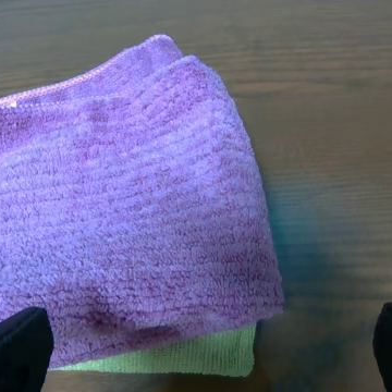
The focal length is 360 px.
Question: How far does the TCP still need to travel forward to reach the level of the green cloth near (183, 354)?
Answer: 0.038 m from the fingertips.

